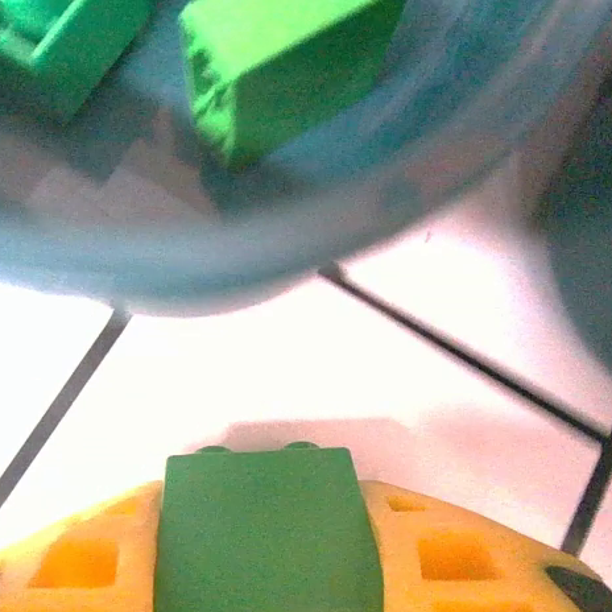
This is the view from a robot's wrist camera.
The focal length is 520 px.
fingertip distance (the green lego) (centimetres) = 2.1
